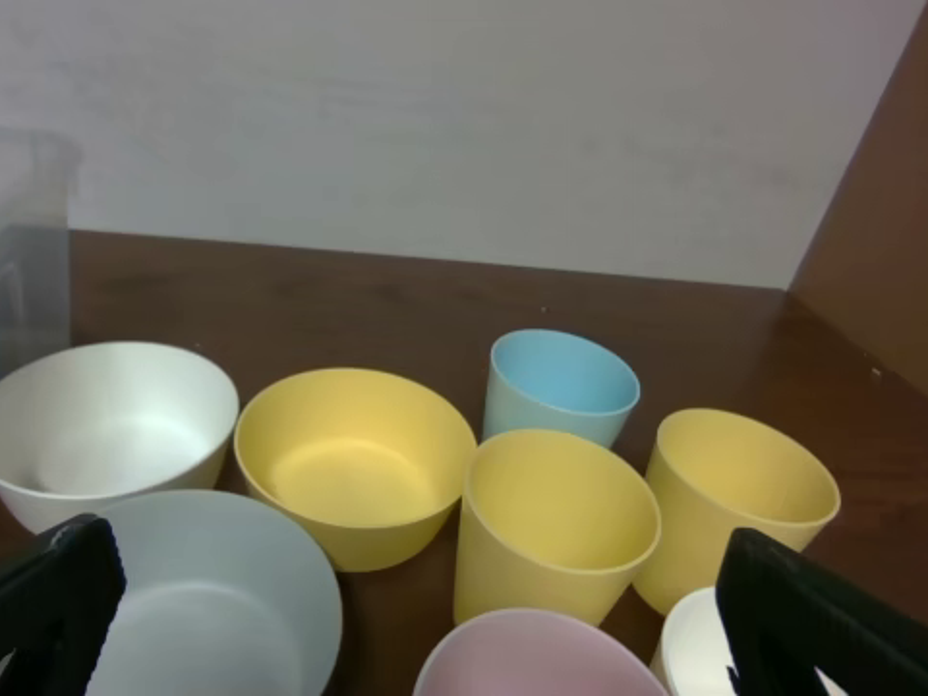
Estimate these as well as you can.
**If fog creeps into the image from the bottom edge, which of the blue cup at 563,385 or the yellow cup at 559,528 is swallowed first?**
The yellow cup.

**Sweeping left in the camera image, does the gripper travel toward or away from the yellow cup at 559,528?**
Away from.

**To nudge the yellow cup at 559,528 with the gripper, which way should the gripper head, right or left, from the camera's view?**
Right.

